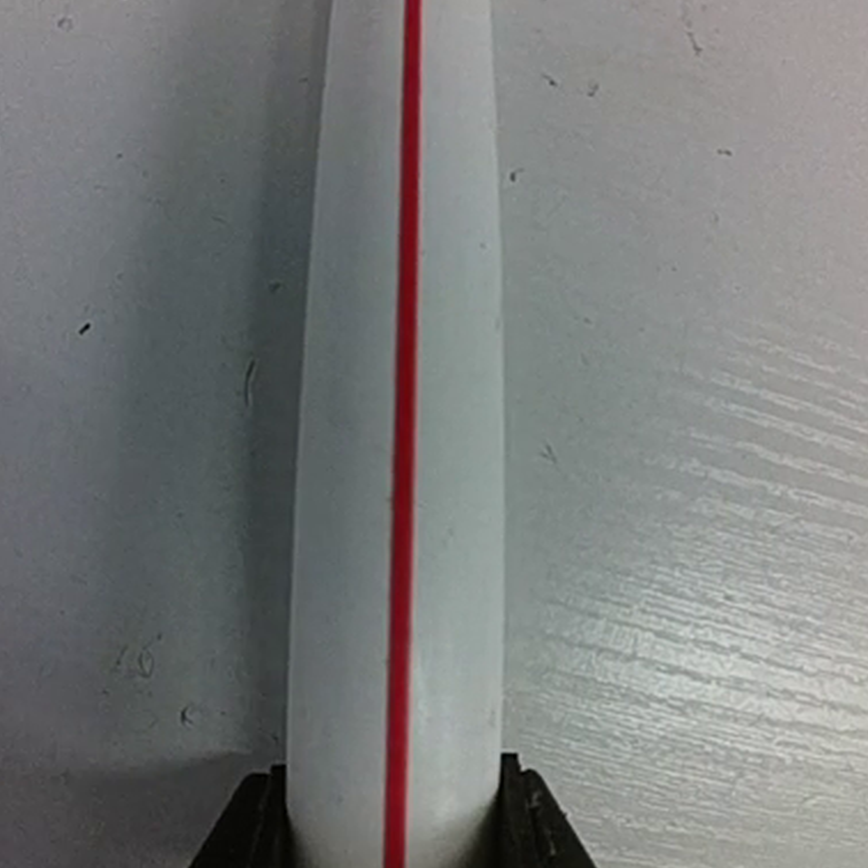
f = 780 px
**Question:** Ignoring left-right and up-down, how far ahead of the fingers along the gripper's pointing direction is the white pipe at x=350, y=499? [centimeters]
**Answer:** In the gripper's forward direction, the gap from the tips to the white pipe at x=350, y=499 measures 2.5 centimeters.

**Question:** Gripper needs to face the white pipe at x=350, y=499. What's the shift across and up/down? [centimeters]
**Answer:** To point right at the white pipe at x=350, y=499, I need to shift 0.7 centimeters to the left and 3.2 centimeters up.

